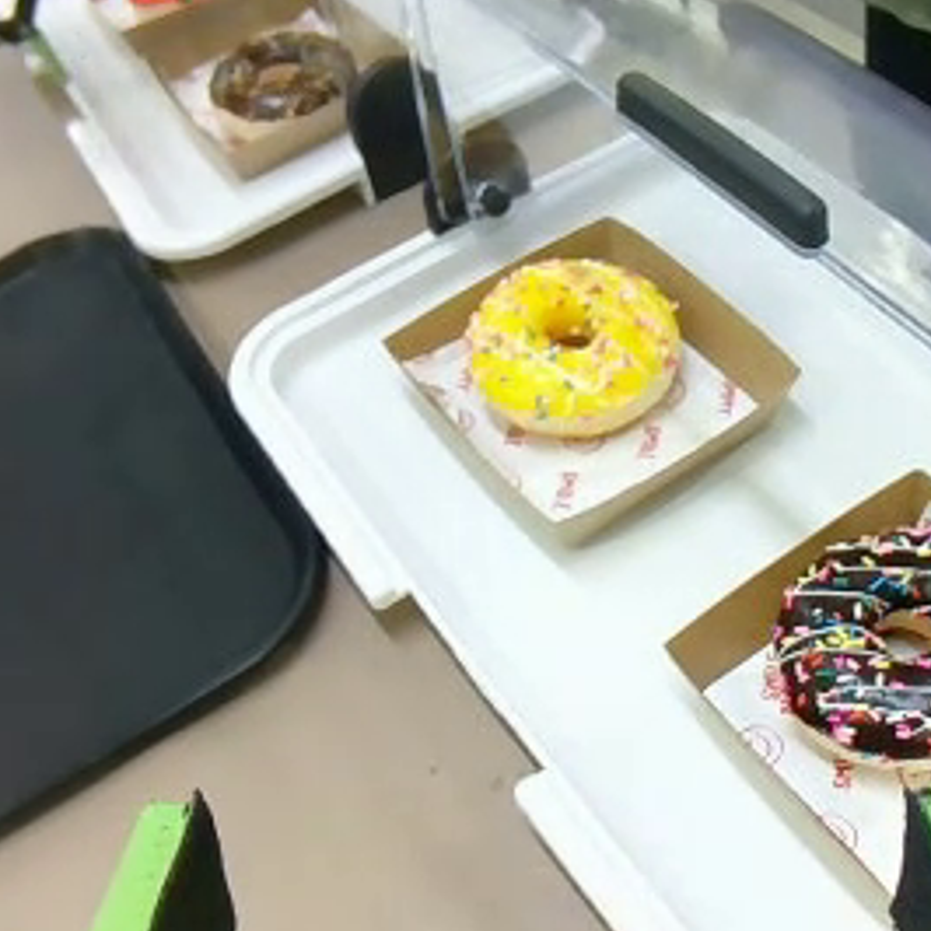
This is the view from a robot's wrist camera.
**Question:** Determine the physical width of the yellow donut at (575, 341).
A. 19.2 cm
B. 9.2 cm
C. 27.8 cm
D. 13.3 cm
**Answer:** B

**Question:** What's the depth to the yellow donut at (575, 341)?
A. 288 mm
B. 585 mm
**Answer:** B

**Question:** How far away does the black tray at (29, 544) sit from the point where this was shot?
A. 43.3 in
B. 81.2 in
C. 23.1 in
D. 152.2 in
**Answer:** C

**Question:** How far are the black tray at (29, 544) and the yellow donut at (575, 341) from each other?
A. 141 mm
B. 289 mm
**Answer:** B

